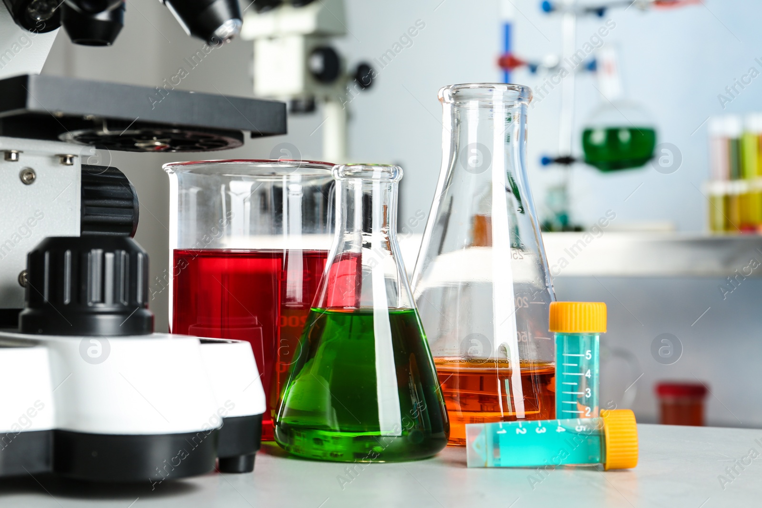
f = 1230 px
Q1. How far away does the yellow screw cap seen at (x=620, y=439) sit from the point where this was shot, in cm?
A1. 43.5 cm

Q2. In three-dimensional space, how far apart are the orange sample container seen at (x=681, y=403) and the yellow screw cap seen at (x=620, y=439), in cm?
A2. 87.0 cm

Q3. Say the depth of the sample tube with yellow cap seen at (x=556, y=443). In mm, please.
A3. 441 mm

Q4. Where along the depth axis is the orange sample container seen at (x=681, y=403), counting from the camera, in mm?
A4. 1271 mm

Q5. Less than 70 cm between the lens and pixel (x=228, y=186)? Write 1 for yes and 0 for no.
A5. 1

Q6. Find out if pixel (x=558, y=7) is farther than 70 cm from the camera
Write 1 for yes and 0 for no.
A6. 1

